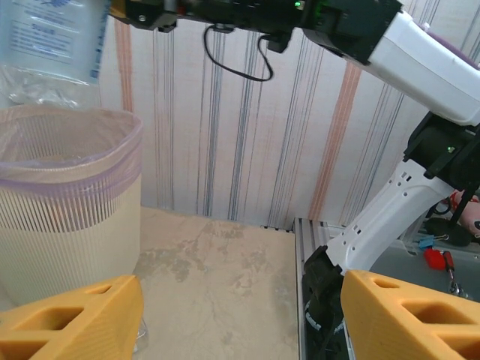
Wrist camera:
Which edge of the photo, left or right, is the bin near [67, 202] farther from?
right
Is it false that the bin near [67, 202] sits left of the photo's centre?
no
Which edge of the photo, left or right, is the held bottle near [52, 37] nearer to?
left
